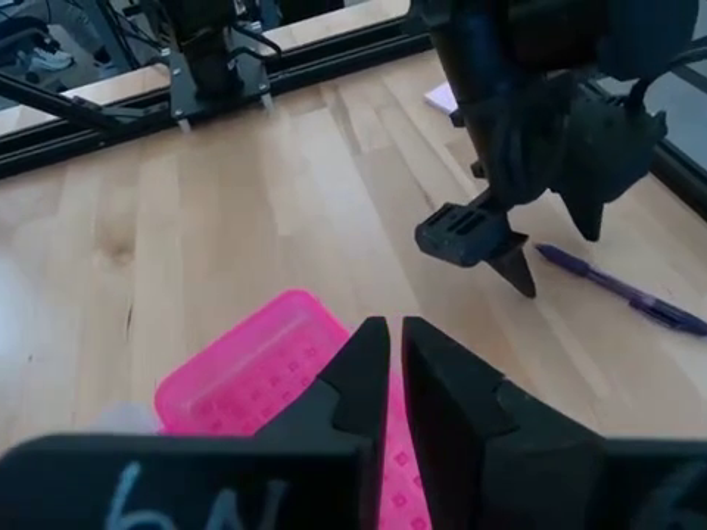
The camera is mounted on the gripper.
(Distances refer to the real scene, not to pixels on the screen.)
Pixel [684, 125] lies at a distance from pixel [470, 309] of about 172.0 cm.
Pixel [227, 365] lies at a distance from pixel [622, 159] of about 30.0 cm.
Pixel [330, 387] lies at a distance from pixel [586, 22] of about 22.8 cm.
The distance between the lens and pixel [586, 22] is 22.1 cm.
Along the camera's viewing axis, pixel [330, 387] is 7.2 cm out.
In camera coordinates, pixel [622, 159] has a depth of 27.2 cm.
